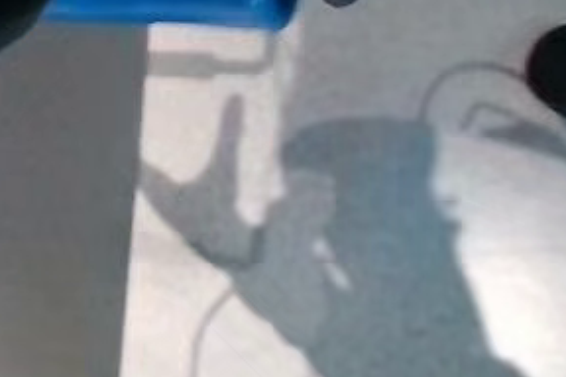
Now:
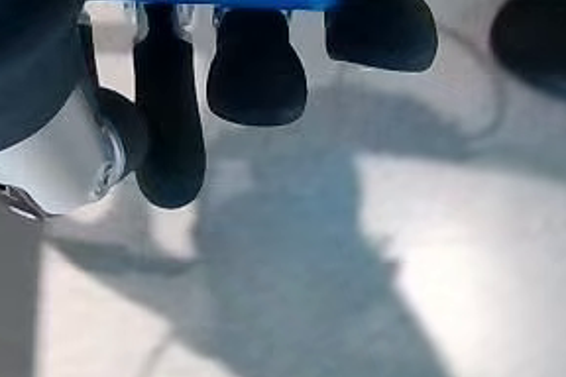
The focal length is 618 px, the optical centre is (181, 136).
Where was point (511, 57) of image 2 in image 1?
[544, 91]
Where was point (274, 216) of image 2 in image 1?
[328, 223]
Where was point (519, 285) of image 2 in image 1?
[550, 292]
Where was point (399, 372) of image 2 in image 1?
[439, 365]
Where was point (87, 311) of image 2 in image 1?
[165, 298]
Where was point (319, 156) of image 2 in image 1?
[369, 171]
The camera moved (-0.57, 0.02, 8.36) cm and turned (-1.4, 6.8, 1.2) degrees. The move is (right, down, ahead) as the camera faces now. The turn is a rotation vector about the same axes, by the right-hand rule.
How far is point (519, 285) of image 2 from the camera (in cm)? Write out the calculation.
In image 1: (550, 292)
Lens distortion: small
With the camera's turn undone = (550, 292) rotated by (1.4, -6.8, -1.2) degrees = (458, 261)
Parallax in x = 458 - 519 = -61 px
Pixels from centre = 458 - 181 = 277 px
Depth = (focal length × move right - pixels from centre × move ahead) / parallax = (618 × (-0.57) - 277 × 8.36) / (-61) = (-352.26 - 2315.72) / (-61) = -2667.98 / (-61) = 43.7 cm
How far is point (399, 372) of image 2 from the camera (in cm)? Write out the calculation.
In image 1: (439, 365)
Lens distortion: small
With the camera's turn undone = (439, 365) rotated by (1.4, -6.8, -1.2) degrees = (359, 335)
Parallax in x = 359 - 399 = -40 px
Pixels from centre = 359 - 181 = 178 px
Depth = (focal length × move right - pixels from centre × move ahead) / parallax = (618 × (-0.57) - 178 × 8.36) / (-40) = (-352.26 - 1488.08) / (-40) = -1840.34 / (-40) = 46.0 cm
